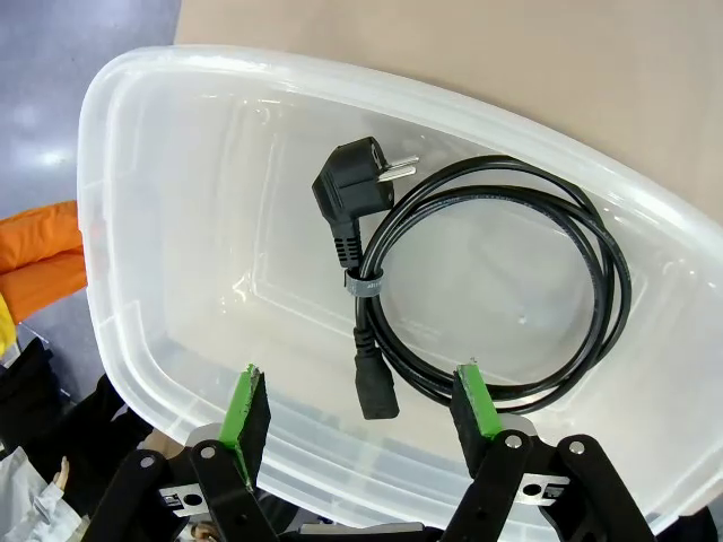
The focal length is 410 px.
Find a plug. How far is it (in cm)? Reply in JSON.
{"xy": [353, 189], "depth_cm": 18.9}
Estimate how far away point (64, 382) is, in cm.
240.4
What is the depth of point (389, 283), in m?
0.257
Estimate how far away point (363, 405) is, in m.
0.250
